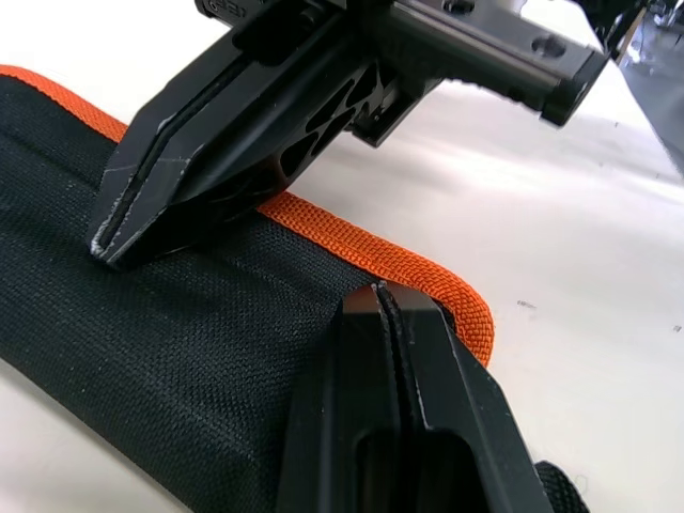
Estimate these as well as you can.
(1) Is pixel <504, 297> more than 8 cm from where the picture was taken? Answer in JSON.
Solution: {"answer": true}
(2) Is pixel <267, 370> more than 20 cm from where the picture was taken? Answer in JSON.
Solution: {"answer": false}
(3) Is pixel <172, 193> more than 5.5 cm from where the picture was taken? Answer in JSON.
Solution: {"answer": true}
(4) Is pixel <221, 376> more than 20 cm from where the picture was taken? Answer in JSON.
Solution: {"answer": false}
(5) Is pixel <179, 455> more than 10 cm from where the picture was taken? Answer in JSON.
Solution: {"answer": false}
